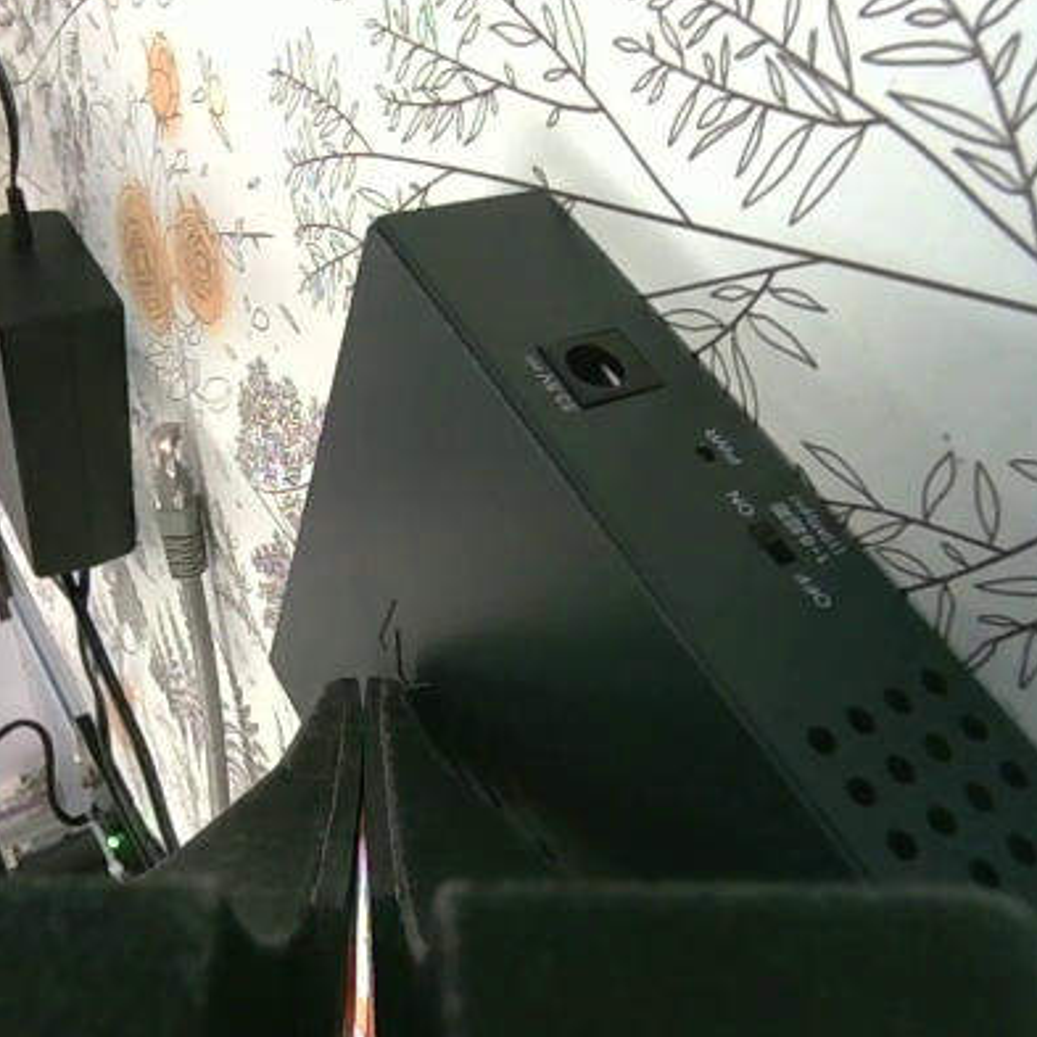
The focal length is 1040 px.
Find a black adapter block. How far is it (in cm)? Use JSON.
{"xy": [40, 310], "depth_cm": 29.1}
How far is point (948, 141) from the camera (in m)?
0.084
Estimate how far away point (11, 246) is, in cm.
31.1
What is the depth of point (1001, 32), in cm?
7.8
